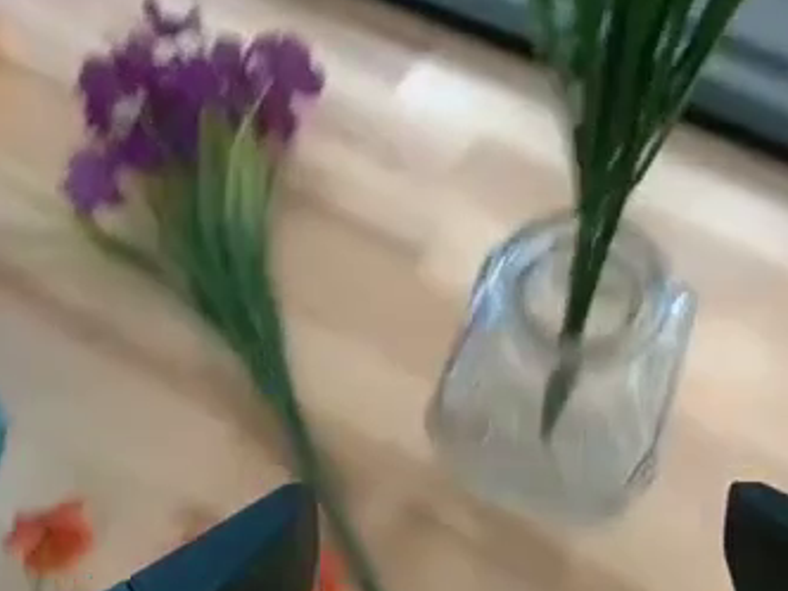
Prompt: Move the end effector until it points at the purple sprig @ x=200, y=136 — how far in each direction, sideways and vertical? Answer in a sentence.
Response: It needs 130 mm left and 41 mm up.

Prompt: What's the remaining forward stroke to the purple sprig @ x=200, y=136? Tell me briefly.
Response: Looks like 264 mm.

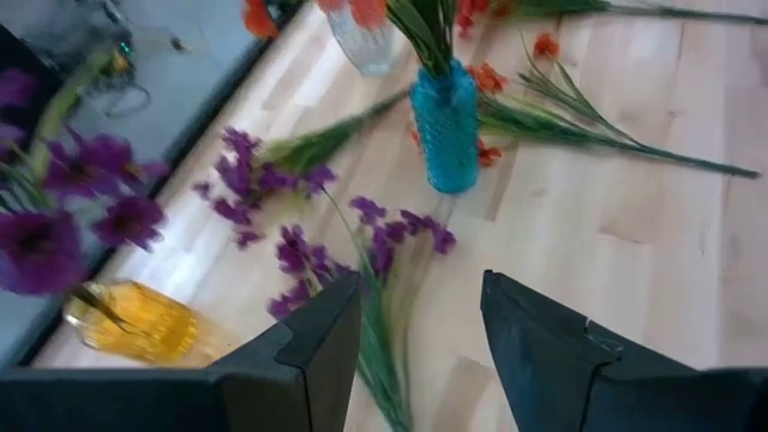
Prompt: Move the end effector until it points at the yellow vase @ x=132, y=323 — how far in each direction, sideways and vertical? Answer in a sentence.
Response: It needs 223 mm left and 135 mm down.

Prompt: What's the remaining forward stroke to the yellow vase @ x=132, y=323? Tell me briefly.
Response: Looks like 175 mm.

